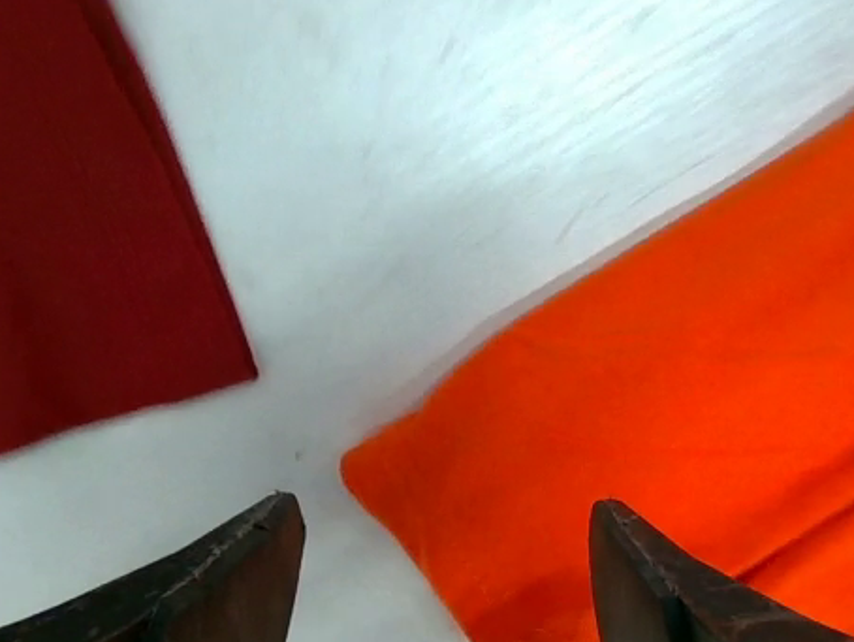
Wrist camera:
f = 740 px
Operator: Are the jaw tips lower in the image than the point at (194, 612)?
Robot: no
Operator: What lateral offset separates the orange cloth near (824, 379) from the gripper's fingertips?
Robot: right 0.105 meters
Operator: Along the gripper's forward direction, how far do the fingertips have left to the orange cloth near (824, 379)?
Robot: approx. 0.061 meters
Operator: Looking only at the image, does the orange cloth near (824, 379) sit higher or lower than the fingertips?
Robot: higher
